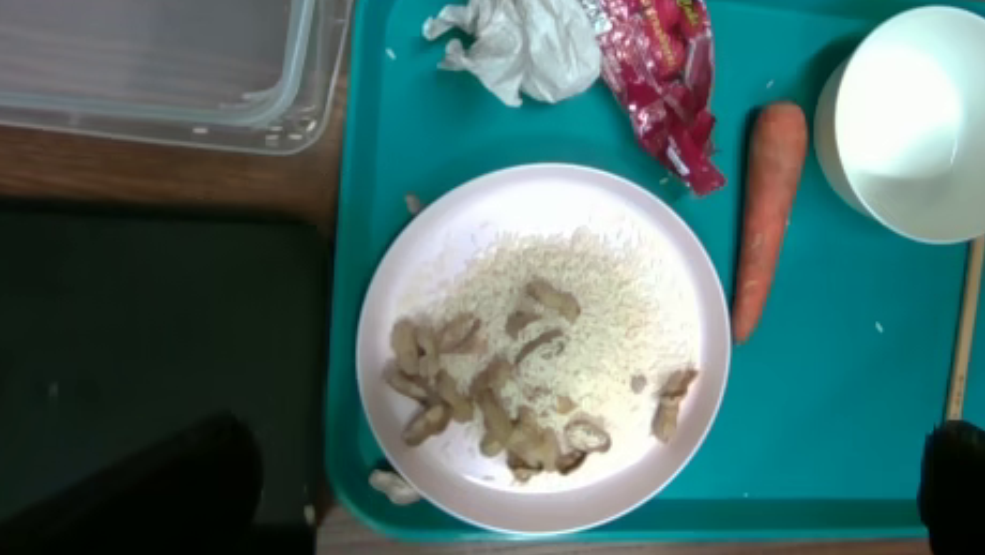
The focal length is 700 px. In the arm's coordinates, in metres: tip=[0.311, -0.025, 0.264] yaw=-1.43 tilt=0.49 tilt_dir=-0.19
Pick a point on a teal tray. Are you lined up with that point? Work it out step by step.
Teal tray: pixel (778, 481)
Spot straight below the gripper: (501, 269)
Offset right in the image: about 0.156 m
Offset up in the image: about -0.119 m
Image right, in the arm's axes = (cos(yaw), sin(yaw)) = (cos(-1.43), sin(-1.43)) = (0.140, -0.990)
Image up, in the arm's axes = (-sin(yaw), cos(yaw)) = (0.990, 0.140)
Move = offset right * image right + offset up * image up = 0.156 * (0.140, -0.990) + (-0.119) * (0.990, 0.140) = (-0.096, -0.171) m
Target = tip + move = (0.311, -0.025) + (-0.096, -0.171) = (0.215, -0.196) m
Distance to move = sqrt((-0.096)^2 + (-0.171)^2) = 0.196 m
Lined up (within 0.02 m)? 0.196 >= 0.02, so no
